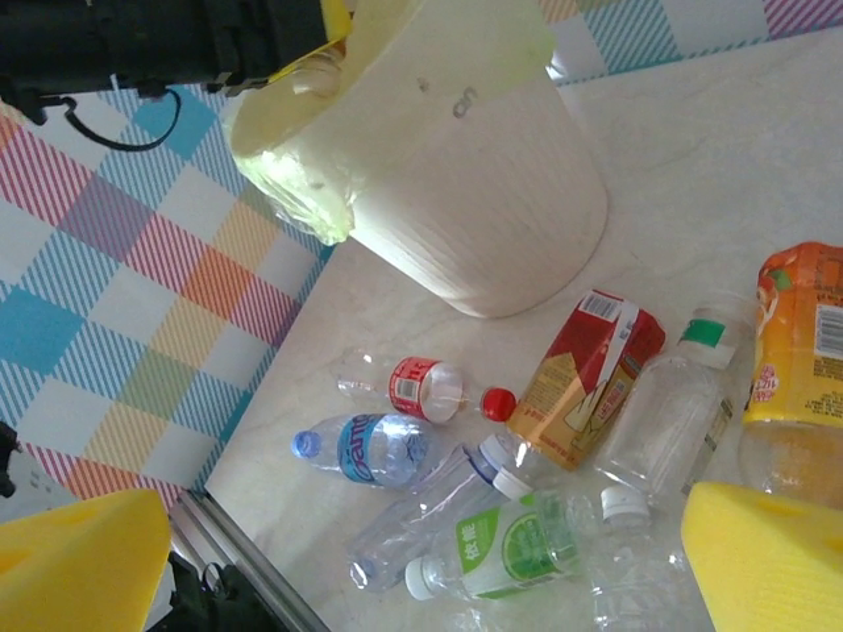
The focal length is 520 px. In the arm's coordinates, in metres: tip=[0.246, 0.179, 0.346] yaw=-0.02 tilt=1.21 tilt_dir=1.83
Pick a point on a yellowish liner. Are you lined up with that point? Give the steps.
Yellowish liner: at (297, 171)
Where the gripper would land if it went straight down: below the picture
Offset right in the picture ≈ -0.151 m
Offset up in the picture ≈ 0.287 m
Picture right, in the arm's axes = (cos(yaw), sin(yaw)) = (cos(-0.02), sin(-0.02)) = (1.000, -0.020)
Picture up, in the arm's axes = (-sin(yaw), cos(yaw)) = (0.020, 1.000)
Move = offset right × picture right + offset up × picture up = -0.151 × (1.000, -0.020) + 0.287 × (0.020, 1.000) = (-0.145, 0.290) m
New position = tip + move = (0.246, 0.179) + (-0.145, 0.290) = (0.101, 0.469) m
Length of the move = √((-0.145)² + 0.290²) = 0.324 m
Lined up (within 0.02 m)? 0.324 ≥ 0.02, so no
